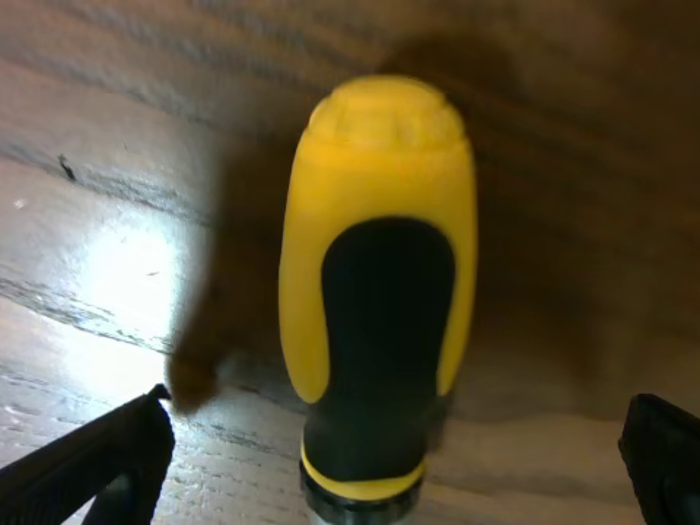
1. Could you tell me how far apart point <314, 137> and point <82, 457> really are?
6 centimeters
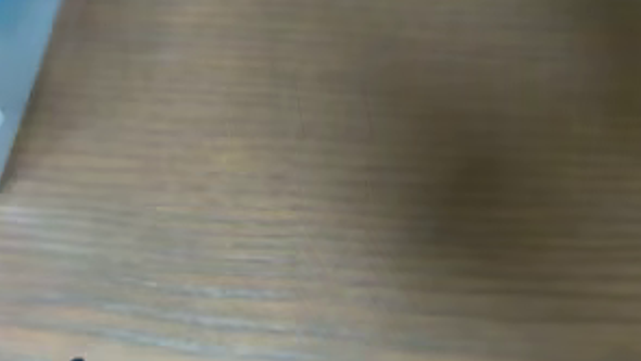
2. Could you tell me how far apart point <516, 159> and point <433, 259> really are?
5 centimeters
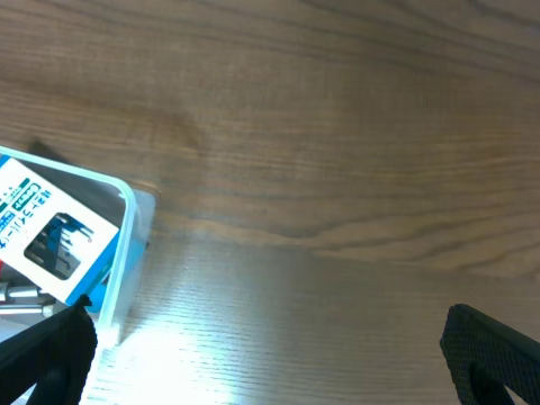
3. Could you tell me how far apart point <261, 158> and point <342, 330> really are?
19 centimeters
